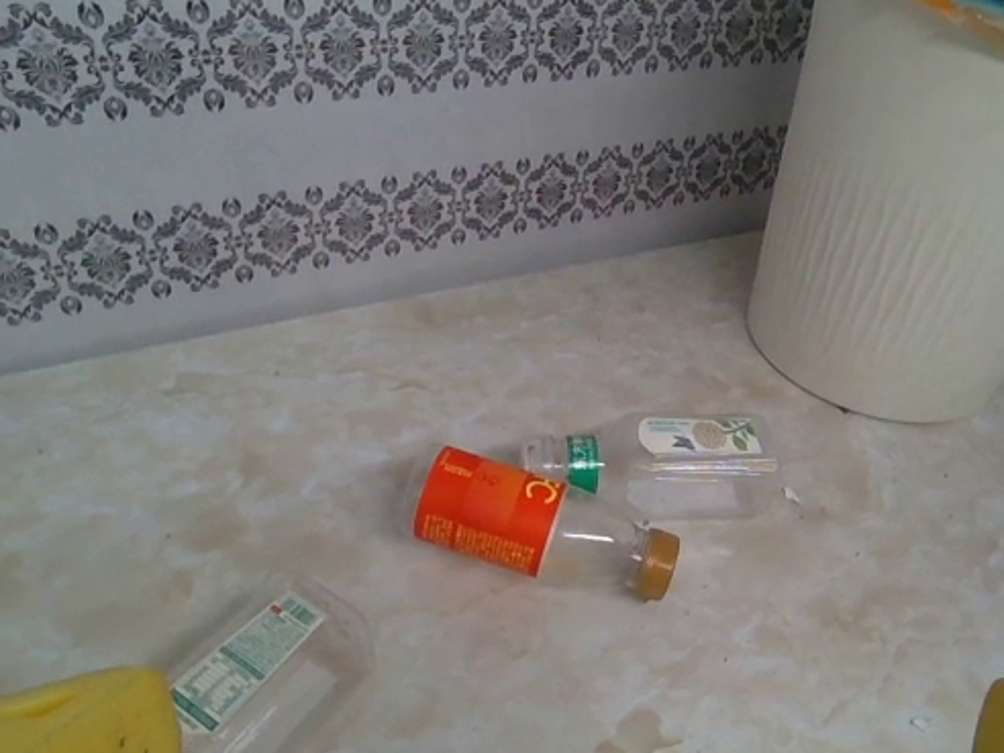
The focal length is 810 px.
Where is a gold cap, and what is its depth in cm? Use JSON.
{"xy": [662, 545], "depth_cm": 46.2}
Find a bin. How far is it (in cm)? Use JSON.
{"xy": [972, 143], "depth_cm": 47.5}
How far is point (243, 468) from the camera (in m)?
0.523
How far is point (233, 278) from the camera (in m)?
0.614
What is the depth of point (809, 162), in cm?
56.8
